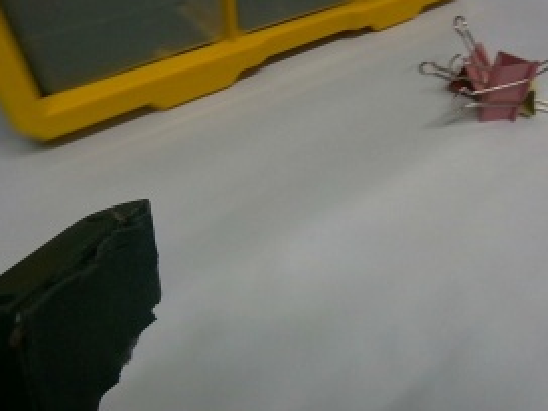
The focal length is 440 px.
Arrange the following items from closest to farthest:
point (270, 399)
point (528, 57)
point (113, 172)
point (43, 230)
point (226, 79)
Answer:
point (270, 399) < point (43, 230) < point (113, 172) < point (226, 79) < point (528, 57)

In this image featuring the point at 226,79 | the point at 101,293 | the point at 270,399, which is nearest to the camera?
the point at 101,293

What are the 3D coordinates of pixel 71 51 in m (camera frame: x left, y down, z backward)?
(0.106, -0.082, -0.245)

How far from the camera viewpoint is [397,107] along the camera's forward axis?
289mm

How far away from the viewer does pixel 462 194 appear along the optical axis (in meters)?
0.236

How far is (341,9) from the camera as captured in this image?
1.085ft

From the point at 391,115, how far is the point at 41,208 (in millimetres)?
208

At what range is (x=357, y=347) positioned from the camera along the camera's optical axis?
180 mm

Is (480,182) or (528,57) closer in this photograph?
(480,182)

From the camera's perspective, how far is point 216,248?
8.42 inches

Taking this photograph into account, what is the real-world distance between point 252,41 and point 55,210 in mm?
161

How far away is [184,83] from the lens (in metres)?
0.280

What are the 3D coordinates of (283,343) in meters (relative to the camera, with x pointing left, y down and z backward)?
(-0.004, 0.057, -0.182)

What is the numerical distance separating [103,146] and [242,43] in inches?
4.34

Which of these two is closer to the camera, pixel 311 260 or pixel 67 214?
pixel 311 260

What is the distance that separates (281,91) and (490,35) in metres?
0.206

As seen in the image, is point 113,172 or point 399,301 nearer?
point 399,301

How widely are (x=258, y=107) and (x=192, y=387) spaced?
177mm

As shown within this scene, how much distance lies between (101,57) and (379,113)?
0.554 ft

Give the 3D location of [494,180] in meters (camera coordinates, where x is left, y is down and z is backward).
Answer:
(-0.130, -0.015, -0.243)

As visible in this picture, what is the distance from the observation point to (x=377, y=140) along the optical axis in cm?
26.6

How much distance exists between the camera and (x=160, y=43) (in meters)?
0.270

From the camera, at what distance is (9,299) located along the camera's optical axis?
0.205ft
